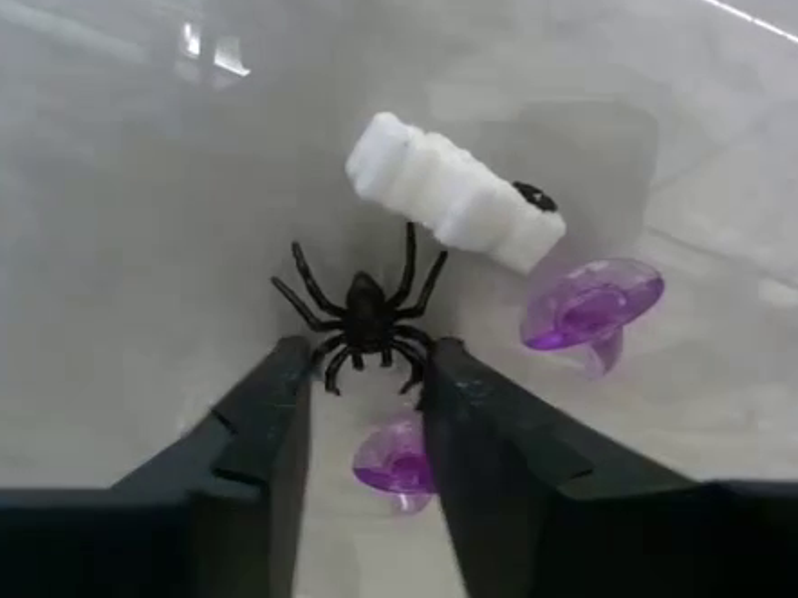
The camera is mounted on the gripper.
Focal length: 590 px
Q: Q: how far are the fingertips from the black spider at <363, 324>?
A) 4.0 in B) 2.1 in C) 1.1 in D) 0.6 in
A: D
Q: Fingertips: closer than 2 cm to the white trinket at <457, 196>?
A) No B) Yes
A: A
